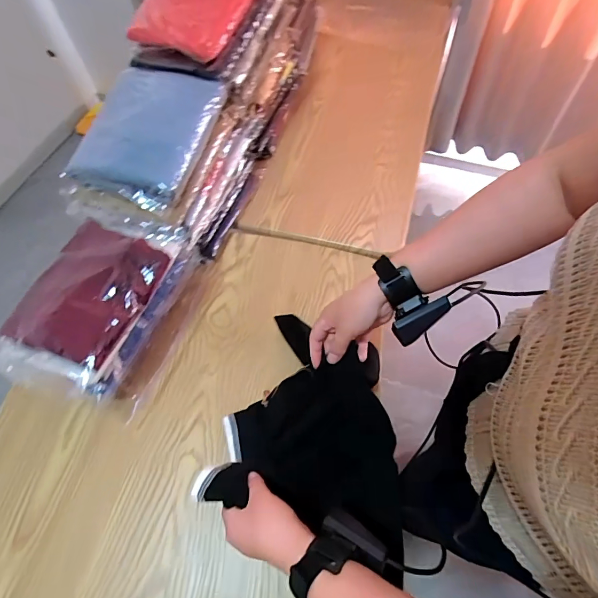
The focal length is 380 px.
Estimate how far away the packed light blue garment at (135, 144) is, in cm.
60.9
